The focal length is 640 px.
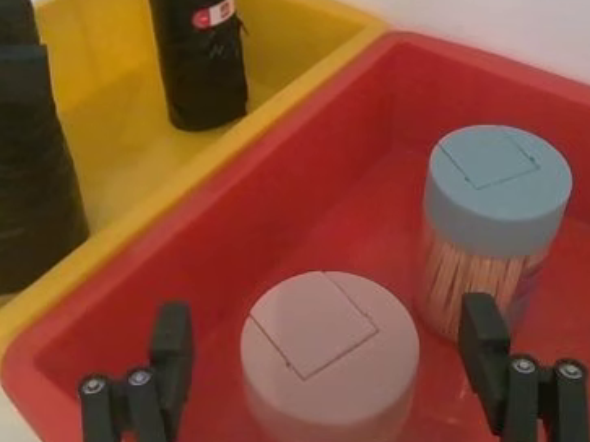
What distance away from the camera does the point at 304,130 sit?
27.0cm

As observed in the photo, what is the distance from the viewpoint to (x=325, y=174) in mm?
300

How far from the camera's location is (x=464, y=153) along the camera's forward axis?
8.93 inches

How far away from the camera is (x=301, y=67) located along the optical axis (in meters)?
0.358

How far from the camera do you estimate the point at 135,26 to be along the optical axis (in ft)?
1.273

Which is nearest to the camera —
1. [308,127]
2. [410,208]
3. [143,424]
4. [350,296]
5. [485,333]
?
[143,424]

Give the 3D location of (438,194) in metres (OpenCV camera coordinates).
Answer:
(0.049, -0.009, 0.219)

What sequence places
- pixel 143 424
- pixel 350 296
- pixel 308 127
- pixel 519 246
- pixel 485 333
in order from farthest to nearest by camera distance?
pixel 308 127 > pixel 519 246 > pixel 350 296 > pixel 485 333 > pixel 143 424

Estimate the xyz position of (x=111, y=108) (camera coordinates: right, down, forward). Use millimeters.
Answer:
(-109, -68, 377)

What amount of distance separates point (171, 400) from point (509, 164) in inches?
5.57

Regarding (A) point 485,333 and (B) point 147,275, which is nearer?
(A) point 485,333

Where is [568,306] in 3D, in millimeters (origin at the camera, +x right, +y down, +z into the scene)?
(116, 36, 276)

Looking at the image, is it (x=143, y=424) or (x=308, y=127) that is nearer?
(x=143, y=424)

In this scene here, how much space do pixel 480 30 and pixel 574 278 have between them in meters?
0.123

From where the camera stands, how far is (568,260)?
291mm

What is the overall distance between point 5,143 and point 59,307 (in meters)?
0.069

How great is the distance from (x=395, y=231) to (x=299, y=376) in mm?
150

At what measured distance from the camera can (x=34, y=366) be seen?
0.192 m

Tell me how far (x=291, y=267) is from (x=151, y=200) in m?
0.086

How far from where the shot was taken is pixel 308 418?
16.3 centimetres

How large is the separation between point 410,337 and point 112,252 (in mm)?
103

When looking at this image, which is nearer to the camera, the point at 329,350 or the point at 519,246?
the point at 329,350

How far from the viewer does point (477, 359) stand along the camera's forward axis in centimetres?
16.0
